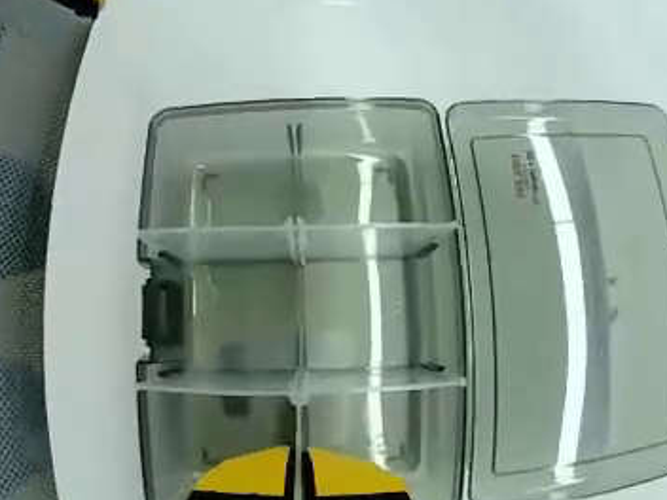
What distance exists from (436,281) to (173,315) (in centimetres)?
10.9

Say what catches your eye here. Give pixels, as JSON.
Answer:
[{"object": "thin clear divider", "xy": [298, 427]}, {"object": "clear plastic organizer box", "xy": [218, 303]}]

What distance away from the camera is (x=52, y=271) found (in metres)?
0.174

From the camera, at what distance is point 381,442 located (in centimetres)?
16.6

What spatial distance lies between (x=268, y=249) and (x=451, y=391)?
0.092m

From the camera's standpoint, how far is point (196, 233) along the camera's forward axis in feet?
0.432

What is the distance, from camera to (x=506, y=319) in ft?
0.477

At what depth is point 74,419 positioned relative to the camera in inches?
6.24

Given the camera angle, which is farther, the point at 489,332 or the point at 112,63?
the point at 112,63

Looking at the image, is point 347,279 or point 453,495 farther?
point 347,279

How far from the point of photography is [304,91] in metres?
0.204

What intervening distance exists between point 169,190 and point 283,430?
11.7 centimetres

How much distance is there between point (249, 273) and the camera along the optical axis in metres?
0.180

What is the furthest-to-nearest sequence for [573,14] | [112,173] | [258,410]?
[573,14] > [112,173] > [258,410]

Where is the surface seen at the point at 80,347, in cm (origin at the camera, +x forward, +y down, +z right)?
(16.7, 4.9, -12.6)

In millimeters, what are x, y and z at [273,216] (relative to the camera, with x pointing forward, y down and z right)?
(186, -16, -28)

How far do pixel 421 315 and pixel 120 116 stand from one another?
0.193 metres

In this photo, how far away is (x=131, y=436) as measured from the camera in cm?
16.0
